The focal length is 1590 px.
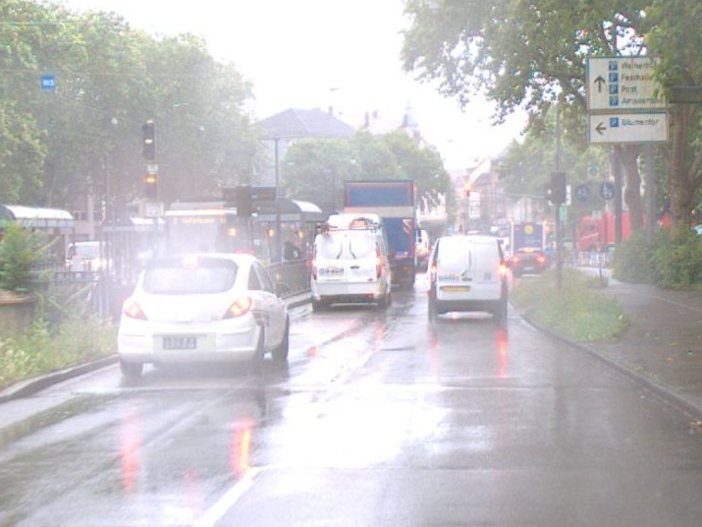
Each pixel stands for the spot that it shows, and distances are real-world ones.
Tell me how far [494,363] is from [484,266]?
1980 mm

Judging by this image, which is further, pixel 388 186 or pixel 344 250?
pixel 388 186

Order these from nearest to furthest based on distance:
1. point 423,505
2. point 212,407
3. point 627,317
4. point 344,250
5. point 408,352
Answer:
point 423,505
point 212,407
point 627,317
point 344,250
point 408,352

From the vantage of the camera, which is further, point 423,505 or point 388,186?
point 388,186

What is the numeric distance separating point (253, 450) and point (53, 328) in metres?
5.83

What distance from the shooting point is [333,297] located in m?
41.5

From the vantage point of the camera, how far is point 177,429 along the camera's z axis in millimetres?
18712

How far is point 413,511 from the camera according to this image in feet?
31.0

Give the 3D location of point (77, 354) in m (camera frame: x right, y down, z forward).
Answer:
(-3.43, 1.08, 20.51)

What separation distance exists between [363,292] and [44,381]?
23.5 metres

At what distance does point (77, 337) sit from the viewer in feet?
71.3

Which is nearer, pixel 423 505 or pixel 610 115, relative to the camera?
pixel 423 505

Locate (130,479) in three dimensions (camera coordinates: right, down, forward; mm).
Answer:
(-2551, 2395, 18872)

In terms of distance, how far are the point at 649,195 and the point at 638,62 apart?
22.7m

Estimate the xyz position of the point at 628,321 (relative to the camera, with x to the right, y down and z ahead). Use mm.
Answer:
(5019, 1003, 28407)

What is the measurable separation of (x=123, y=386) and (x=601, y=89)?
64.0 ft

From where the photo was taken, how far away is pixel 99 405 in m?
21.0

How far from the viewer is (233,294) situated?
18.8 meters

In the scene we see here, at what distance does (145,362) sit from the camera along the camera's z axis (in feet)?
61.8

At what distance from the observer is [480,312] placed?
34.3 meters

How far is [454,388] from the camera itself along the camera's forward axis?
34.2 metres

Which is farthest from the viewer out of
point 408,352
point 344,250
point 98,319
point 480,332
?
point 408,352

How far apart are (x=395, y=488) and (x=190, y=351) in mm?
8614
